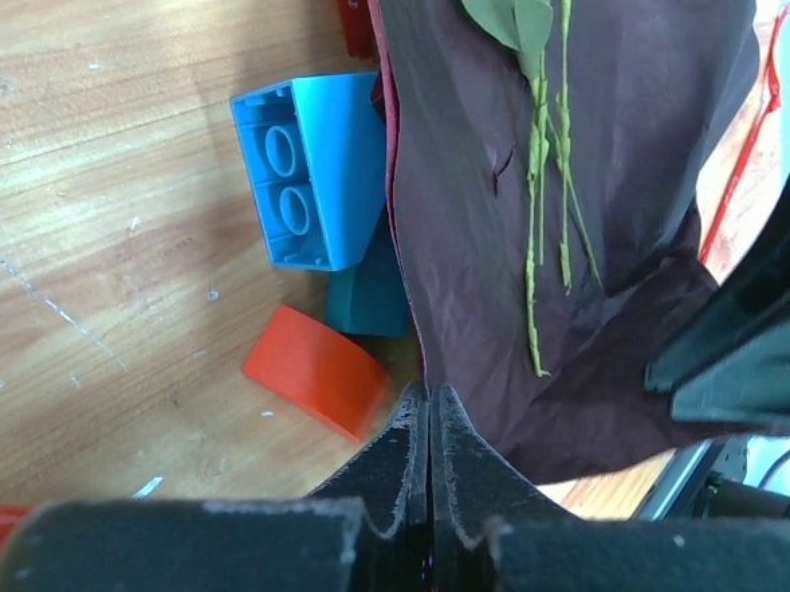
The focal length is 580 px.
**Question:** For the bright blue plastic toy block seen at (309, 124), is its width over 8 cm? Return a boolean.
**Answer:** False

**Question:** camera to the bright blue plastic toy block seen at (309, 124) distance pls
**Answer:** ~14 cm.

